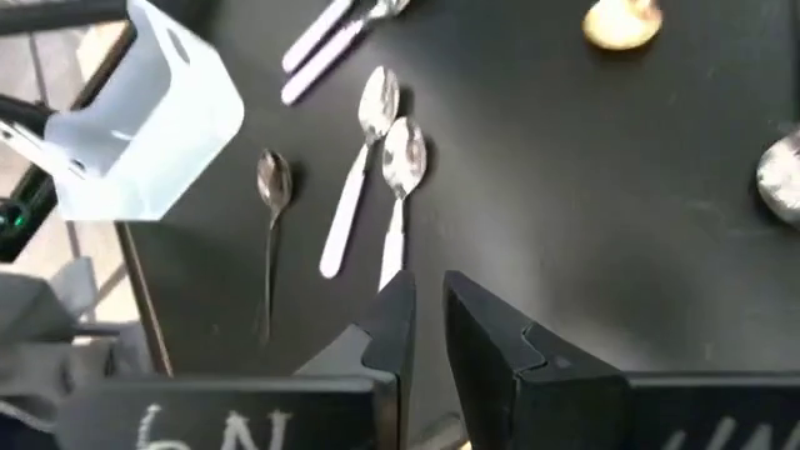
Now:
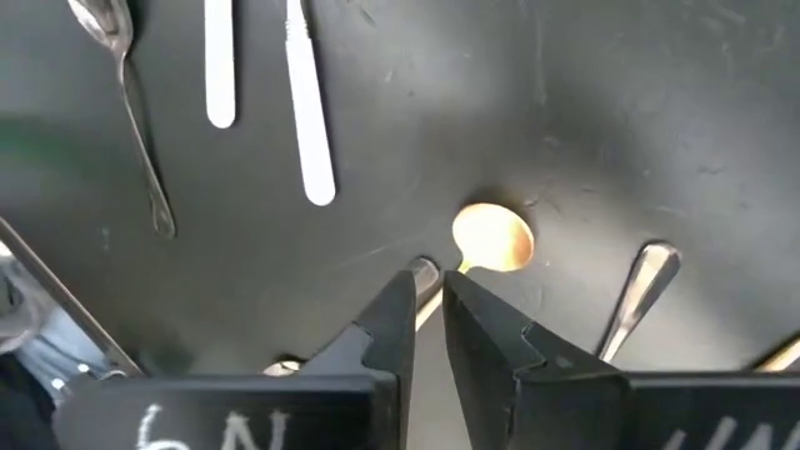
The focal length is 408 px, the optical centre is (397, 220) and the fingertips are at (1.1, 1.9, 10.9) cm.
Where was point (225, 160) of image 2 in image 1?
[322, 298]
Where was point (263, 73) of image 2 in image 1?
[366, 250]
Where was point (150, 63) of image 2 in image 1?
[293, 219]
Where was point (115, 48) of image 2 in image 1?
[273, 208]
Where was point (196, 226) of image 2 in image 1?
[284, 337]
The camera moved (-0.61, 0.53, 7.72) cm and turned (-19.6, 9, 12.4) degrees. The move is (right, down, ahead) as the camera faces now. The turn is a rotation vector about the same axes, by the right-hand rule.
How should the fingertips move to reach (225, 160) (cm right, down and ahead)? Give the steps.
Same point in image 1: (322, 298)
Lens distortion: small
With the camera's turn undone = (322, 298) rotated by (19.6, -9, -12.4) degrees = (259, 180)
Disparity in x = 259 − 225 = 34 px
Pixels from centre = 259 − 397 = -138 px
Depth = (focal length × move right − pixels from centre × move ahead) / disparity = (408 × (-0.61) − (-138) × 7.72) / 34 = (-248.88 − (-1065.36)) / 34 = 816.48 / 34 = 24.0 cm
Right of the camera = (x − centre x) × depth / focal length = (225 − 397) × 24.0 / 408 = -10.1 cm
Down from the camera = (y − centre y) × depth / focal length = (160 − 220) × 24.0 / 408 = -3.5 cm
Offset = (right, down, depth) − fingertips = (-10.1, -3.5, 24.0) − (1.1, 1.9, 10.9) = (-11.2, -5.4, 13.1) cm
Between the fingers? no
